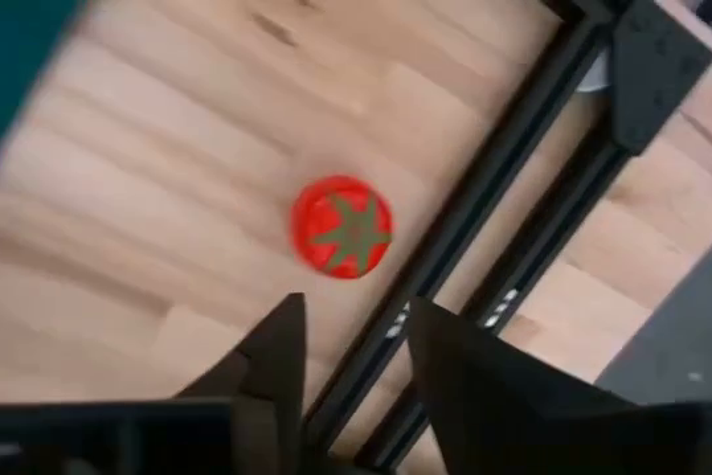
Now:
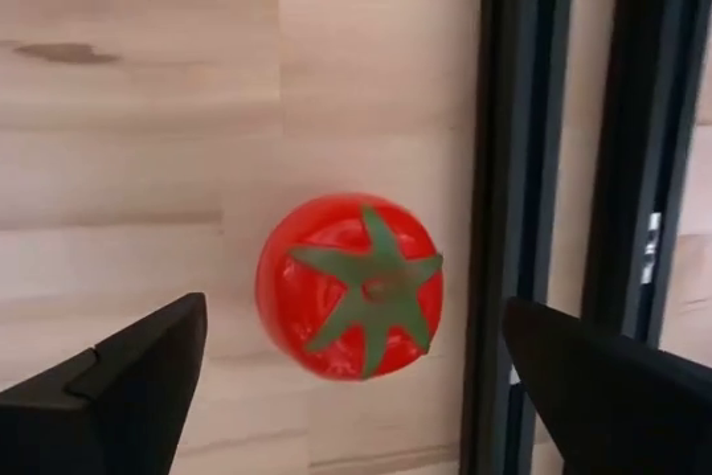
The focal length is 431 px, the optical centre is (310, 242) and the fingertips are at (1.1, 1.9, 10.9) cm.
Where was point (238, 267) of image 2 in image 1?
[289, 187]
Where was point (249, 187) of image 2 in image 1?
[319, 148]
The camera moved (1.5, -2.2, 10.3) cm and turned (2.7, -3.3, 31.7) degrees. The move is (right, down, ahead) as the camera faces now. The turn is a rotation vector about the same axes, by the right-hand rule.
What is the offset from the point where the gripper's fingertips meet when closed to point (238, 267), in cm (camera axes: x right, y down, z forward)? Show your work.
In image 1: (289, 187)
Lens distortion: small
Corrected for the turn = (289, 187) rotated by (-2.7, 3.3, -31.7) degrees = (293, 219)
Parallax in x = 293 − 238 = 55 px
Pixels from centre = 293 − 310 = -17 px
Depth = (focal length × move right − pixels from centre × move ahead) ÷ parallax = (431 × 1.5 − (-17) × 10.3) ÷ 55 = (646.5 − (-175.1)) ÷ 55 = 821.6 ÷ 55 = 14.9 cm
Right of the camera = (x − centre x) × depth ÷ focal length = (238 − 310) × 14.9 ÷ 431 = -2.5 cm
Down from the camera = (y − centre y) × depth ÷ focal length = (267 − 242) × 14.9 ÷ 431 = 0.9 cm
From the fingertips = (right, down, depth) − fingertips = (-2.5, 0.9, 14.9) − (1.1, 1.9, 10.9) = (-3.6, -1.0, 4.0) cm
If I closed now, would that point be between the fingertips? no
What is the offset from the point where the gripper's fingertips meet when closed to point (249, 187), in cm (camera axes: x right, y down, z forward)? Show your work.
In image 1: (319, 148)
Lens distortion: small
Corrected for the turn = (319, 148) rotated by (-2.7, 3.3, -31.7) degrees = (298, 171)
Parallax in x = 298 − 249 = 49 px
Pixels from centre = 298 − 310 = -12 px
Depth = (focal length × move right − pixels from centre × move ahead) ÷ parallax = (431 × 1.5 − (-12) × 10.3) ÷ 49 = (646.5 − (-123.6)) ÷ 49 = 770.1 ÷ 49 = 15.7 cm
Right of the camera = (x − centre x) × depth ÷ focal length = (249 − 310) × 15.7 ÷ 431 = -2.2 cm
Down from the camera = (y − centre y) × depth ÷ focal length = (187 − 242) × 15.7 ÷ 431 = -2.0 cm
From the fingertips = (right, down, depth) − fingertips = (-2.2, -2.0, 15.7) − (1.1, 1.9, 10.9) = (-3.3, -3.9, 4.8) cm
If I closed now, would that point be between the fingertips? no
